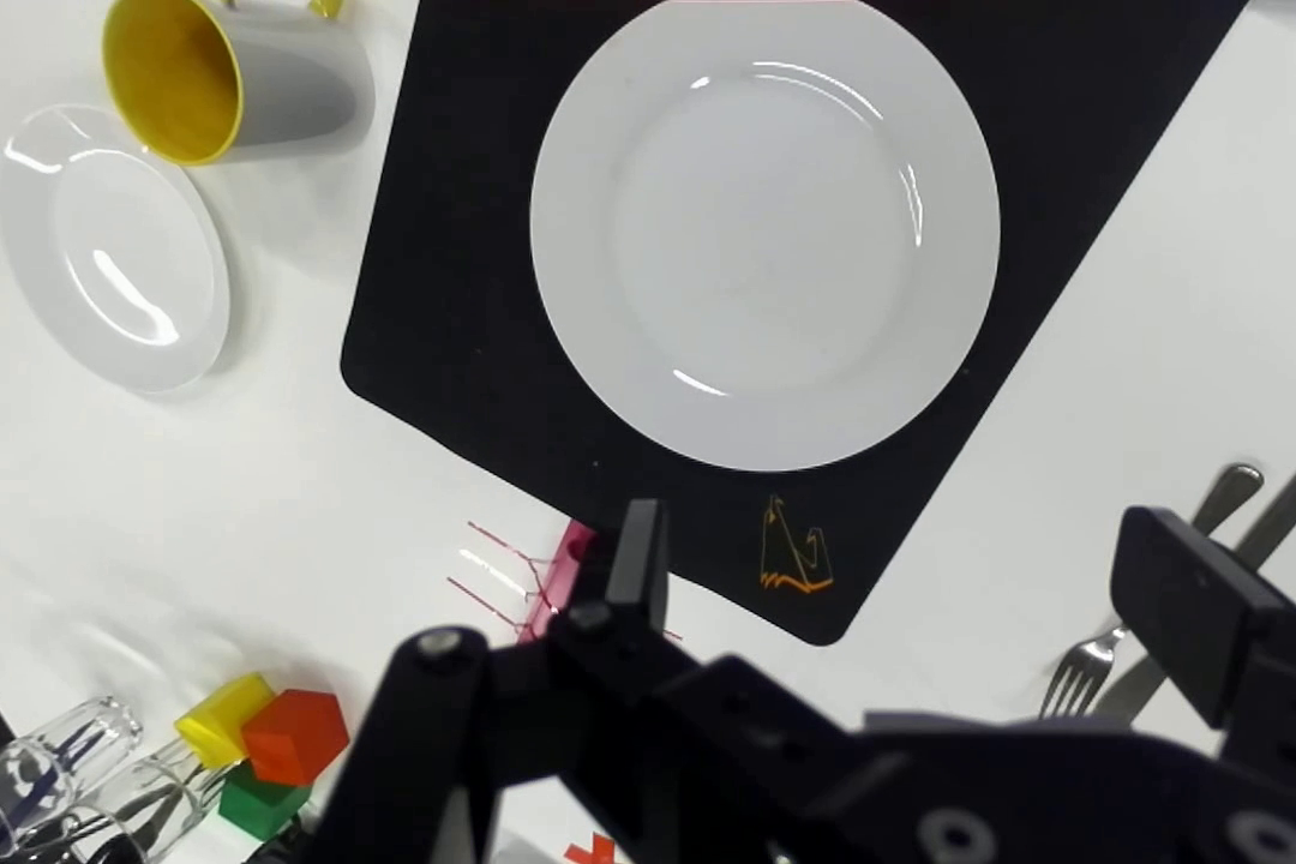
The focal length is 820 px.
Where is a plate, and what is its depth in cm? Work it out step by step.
Position in the image: (763, 227)
Edges: (531, 235), (999, 235)
Size in the image = 999 - 531 = 468 px
Actual size ≈ 24.1 cm
Distance = focal length * actual size / size in the image = 820 * 24.1 / 468 = 42.2 cm
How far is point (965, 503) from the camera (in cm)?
45.9
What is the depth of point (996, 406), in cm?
43.5
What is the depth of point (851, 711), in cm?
52.7
